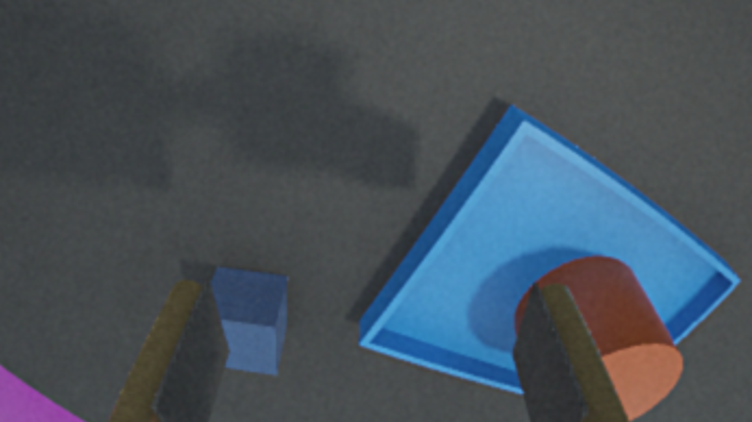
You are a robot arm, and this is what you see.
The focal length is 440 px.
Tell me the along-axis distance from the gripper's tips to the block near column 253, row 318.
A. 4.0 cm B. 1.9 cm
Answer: A
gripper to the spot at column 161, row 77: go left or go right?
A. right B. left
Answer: B
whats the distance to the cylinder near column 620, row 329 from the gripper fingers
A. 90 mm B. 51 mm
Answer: A
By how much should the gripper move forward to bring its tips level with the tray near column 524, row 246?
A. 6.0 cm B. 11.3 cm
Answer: A
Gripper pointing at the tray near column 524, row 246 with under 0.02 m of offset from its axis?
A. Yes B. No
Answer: B
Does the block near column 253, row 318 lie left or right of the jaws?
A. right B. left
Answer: B
